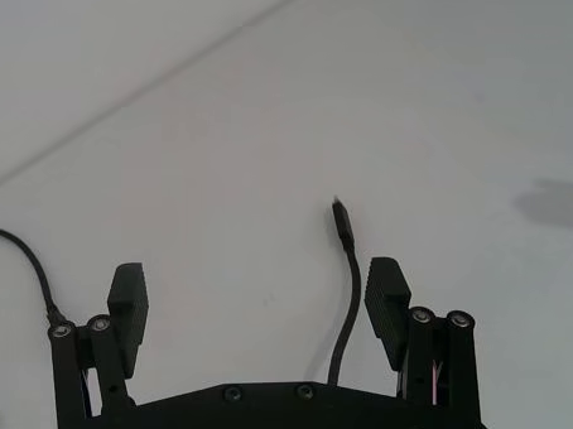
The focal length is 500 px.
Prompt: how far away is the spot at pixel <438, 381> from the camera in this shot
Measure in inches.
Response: around 6in

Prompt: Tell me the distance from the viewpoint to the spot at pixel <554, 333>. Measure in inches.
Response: around 10in

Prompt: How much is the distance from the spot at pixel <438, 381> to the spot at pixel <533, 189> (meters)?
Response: around 0.22m

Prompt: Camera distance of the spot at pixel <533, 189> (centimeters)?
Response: around 33cm

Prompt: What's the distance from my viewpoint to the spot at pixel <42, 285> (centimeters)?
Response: around 32cm

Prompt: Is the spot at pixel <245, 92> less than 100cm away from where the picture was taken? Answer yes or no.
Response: yes

